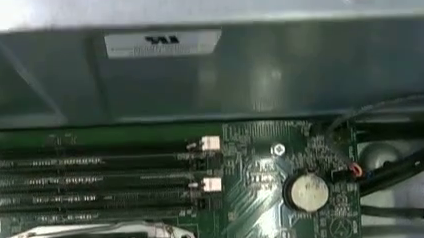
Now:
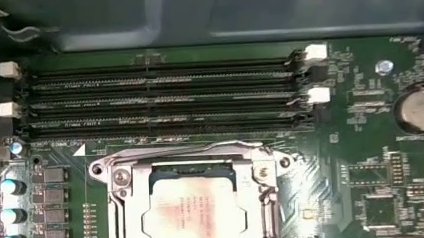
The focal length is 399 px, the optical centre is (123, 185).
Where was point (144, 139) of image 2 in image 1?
[56, 217]
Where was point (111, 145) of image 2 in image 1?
[25, 222]
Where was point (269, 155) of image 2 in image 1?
[170, 234]
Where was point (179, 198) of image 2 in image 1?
out of view
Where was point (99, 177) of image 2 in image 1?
out of view
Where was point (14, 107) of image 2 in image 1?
out of view
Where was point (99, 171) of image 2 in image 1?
out of view
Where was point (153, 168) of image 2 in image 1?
out of view
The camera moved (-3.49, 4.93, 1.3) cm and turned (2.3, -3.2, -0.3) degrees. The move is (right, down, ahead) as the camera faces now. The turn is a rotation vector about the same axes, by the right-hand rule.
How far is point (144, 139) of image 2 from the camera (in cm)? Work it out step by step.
Match in image 1: (56, 217)
Lens distortion: small
With the camera's turn undone = (56, 217) rotated by (-2.3, 3.2, 0.3) degrees = (78, 233)
Shift in y = 233 - 139 = 94 px
Pixels from centre = 233 - 185 = 48 px
Depth = (focal length * move down - pixels from centre * move ahead) / shift = (399 * 4.93 - 48 * 1.3) / 94 = (1967.07 - 62.4) / 94 = 1904.67 / 94 = 20.3 cm
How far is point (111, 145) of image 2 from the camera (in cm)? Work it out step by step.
Match in image 1: (25, 222)
Lens distortion: small
With the camera's turn undone = (25, 222) rotated by (-2.3, 3.2, 0.3) degrees = (48, 237)
Shift in y = 237 - 145 = 92 px
Pixels from centre = 237 - 185 = 52 px
Depth = (focal length * move down - pixels from centre * move ahead) / shift = (399 * 4.93 - 52 * 1.3) / 92 = (1967.07 - 67.6) / 92 = 1899.47 / 92 = 20.6 cm
